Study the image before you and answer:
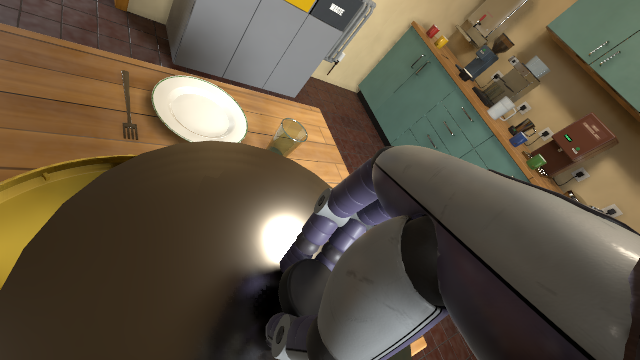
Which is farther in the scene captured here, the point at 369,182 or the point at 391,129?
the point at 391,129

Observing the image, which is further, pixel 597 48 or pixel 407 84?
pixel 407 84

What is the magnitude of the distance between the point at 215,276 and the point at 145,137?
0.534m

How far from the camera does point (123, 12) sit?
185.4 centimetres

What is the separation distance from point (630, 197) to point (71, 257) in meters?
3.003

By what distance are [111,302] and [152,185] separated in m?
0.069

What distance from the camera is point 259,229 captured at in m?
0.200

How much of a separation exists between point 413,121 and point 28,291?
2802mm

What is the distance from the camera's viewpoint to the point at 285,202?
229 millimetres

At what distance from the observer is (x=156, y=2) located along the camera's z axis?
6.223 feet

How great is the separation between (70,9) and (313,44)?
139.7 cm

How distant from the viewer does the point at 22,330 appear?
12.0 cm

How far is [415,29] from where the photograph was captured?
2690 millimetres

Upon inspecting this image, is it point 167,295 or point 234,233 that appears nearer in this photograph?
point 167,295

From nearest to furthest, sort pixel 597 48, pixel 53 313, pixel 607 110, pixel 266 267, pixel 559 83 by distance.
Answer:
pixel 53 313
pixel 266 267
pixel 597 48
pixel 607 110
pixel 559 83

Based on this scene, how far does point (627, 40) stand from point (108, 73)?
2.819 meters

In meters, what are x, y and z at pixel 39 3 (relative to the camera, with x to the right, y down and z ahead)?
(-1.440, -0.906, 1.528)

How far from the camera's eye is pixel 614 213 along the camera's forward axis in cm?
211.7

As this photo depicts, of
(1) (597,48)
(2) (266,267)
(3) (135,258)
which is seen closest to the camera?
(3) (135,258)

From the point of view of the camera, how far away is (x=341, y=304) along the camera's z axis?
0.089m

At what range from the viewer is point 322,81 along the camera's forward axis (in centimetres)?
299.2

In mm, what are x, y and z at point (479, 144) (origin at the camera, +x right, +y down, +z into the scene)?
(1216, -271, 2270)

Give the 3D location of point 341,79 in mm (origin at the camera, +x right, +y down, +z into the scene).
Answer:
(223, -1041, 3084)
